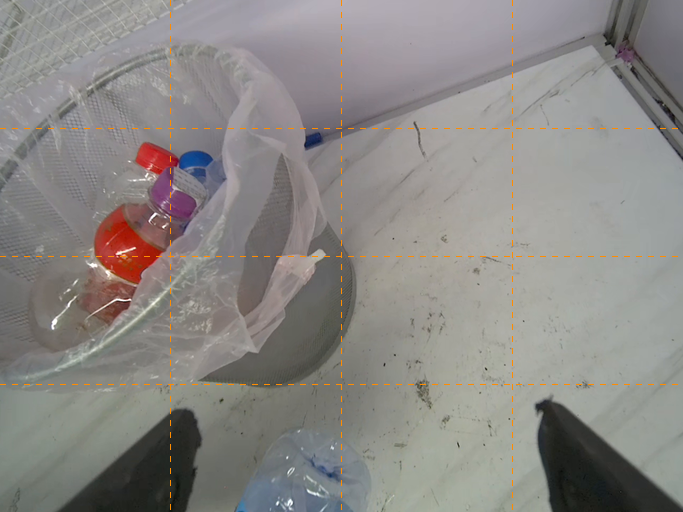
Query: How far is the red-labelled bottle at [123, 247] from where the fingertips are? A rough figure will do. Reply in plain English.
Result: The red-labelled bottle at [123, 247] is 213 mm away.
